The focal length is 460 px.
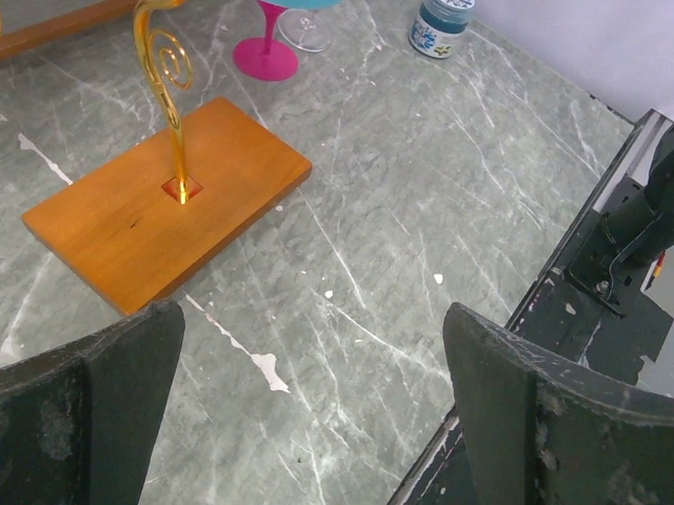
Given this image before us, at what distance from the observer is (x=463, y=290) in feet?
1.373

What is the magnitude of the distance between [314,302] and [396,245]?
10.2 cm

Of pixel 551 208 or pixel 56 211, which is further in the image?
pixel 551 208

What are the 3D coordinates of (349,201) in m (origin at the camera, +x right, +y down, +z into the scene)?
(0.011, -0.049, 0.441)

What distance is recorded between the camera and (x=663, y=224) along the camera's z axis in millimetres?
414

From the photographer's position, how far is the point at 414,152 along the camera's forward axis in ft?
1.635

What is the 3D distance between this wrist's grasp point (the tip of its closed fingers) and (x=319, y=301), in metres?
0.230

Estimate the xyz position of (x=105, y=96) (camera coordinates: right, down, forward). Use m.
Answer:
(-0.226, -0.153, 0.438)

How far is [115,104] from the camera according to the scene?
0.436 m

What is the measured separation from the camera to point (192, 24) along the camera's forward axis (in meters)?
0.524

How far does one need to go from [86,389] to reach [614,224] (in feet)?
1.672

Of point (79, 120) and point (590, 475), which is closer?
point (590, 475)

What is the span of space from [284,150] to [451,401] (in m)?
0.264

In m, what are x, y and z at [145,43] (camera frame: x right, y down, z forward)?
(-0.119, -0.130, 0.280)

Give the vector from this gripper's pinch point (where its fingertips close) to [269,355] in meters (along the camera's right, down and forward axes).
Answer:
(-0.044, 0.060, 0.196)

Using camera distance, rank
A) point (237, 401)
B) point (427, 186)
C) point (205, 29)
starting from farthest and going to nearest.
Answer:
point (205, 29) → point (427, 186) → point (237, 401)

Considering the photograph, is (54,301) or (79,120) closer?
(54,301)

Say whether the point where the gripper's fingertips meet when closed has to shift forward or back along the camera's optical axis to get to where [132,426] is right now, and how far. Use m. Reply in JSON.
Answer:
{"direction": "back", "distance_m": 0.038}

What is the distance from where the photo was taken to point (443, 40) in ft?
1.896

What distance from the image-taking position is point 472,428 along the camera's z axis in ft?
0.389

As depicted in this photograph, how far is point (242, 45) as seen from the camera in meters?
0.520

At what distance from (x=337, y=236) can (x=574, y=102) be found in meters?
0.433

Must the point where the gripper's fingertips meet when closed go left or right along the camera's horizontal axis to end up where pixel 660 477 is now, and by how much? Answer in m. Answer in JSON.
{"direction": "right", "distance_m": 0.048}

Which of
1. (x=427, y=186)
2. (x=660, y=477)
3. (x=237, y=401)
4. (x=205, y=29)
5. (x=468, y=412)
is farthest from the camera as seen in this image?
(x=205, y=29)

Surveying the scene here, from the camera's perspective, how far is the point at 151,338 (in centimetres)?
12.2

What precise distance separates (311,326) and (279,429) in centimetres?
8.3
